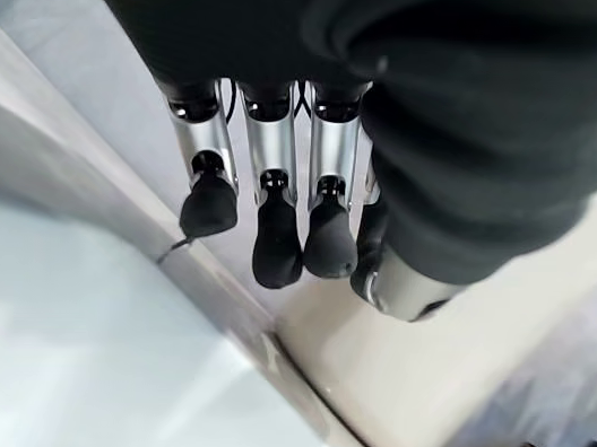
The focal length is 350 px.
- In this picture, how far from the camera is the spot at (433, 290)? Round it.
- About 8 cm
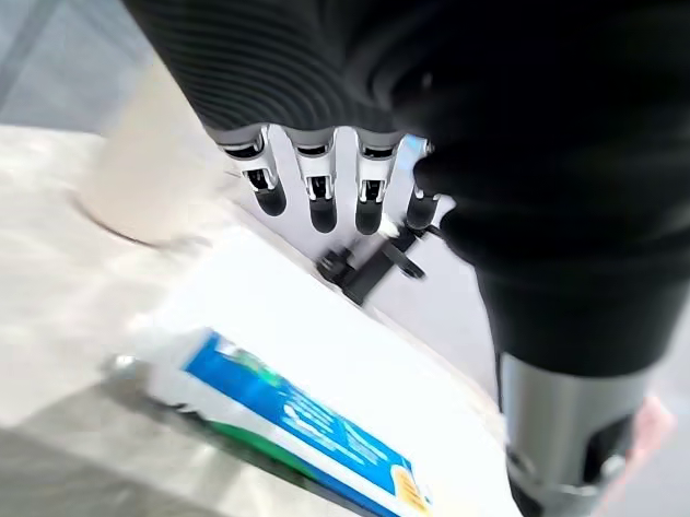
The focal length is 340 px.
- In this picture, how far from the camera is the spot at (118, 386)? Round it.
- About 14 cm
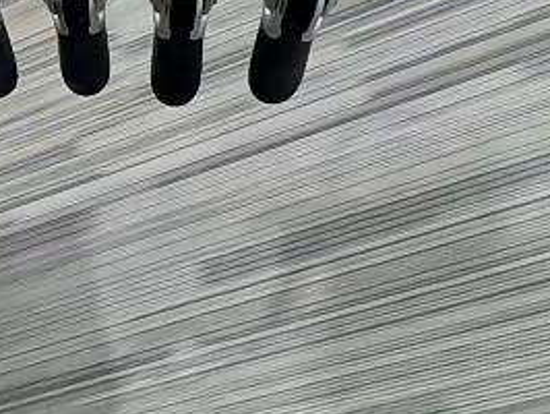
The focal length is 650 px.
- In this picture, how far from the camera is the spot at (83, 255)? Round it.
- About 67 cm
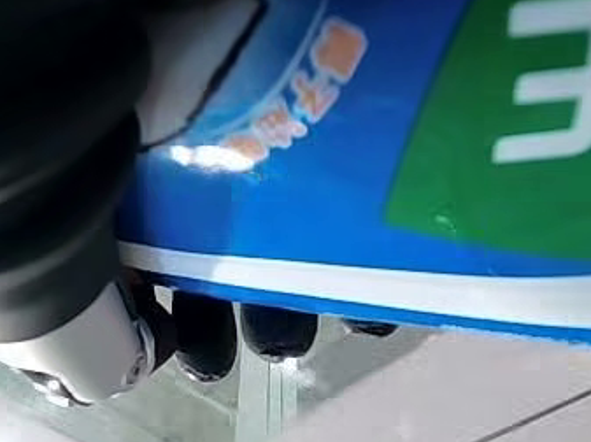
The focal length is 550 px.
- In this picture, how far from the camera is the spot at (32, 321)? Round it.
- About 9 cm
